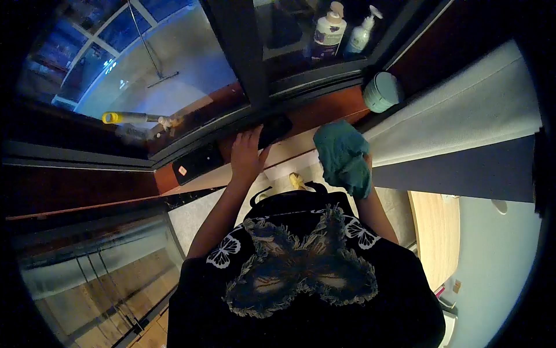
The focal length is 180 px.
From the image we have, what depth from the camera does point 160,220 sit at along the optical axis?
1.37 meters

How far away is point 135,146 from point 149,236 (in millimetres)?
1275

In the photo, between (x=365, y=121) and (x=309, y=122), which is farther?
(x=365, y=121)

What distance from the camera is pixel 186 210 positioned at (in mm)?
1502

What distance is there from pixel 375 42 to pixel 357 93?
0.594 feet

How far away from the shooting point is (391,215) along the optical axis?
1.52 m

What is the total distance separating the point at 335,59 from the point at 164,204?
5.478 ft

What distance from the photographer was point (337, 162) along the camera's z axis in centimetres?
42.0

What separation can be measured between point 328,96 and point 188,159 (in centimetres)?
45.1

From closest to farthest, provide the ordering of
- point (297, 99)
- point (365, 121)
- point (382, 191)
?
1. point (297, 99)
2. point (365, 121)
3. point (382, 191)

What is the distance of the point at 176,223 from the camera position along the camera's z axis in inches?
59.22

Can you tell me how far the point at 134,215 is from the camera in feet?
3.63

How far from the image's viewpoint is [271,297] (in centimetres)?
15.7

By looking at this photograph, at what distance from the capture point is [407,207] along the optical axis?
1181mm

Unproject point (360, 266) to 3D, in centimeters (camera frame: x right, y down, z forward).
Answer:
(9.9, 10.9, 16.8)

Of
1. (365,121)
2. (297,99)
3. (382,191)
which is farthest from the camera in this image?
(382,191)

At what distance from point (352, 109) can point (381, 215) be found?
0.33 meters

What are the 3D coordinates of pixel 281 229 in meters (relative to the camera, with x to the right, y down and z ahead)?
(0.009, 0.075, 0.224)

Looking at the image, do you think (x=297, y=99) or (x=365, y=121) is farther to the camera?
(x=365, y=121)

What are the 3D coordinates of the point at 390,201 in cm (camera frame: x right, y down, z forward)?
(108.4, 27.5, 139.7)

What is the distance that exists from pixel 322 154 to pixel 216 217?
302 millimetres

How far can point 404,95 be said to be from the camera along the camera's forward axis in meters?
0.37
